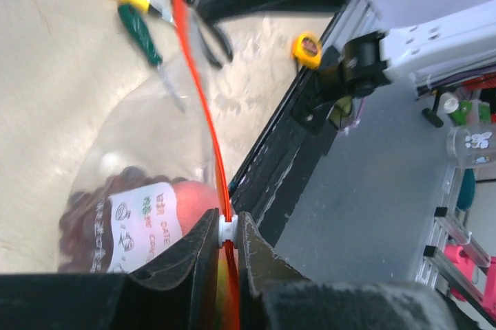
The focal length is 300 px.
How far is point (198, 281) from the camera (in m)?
0.078
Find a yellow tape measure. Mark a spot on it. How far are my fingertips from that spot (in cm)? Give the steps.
Where the fingertips would meet: at (229, 215), depth: about 14.8 cm
Yellow tape measure: at (306, 47), depth: about 55.5 cm
Ahead = object depth - fingertip depth = 55.5 - 14.8 = 40.7 cm
Right of the fingertips: about 12.3 cm
Down from the fingertips: about -24.7 cm
Distance = sqrt(ahead^2 + right^2 + down^2) = sqrt(40.7^2 + 12.3^2 + (-24.7)^2) = 49.2 cm
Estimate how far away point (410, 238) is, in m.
0.695
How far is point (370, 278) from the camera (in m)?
0.609
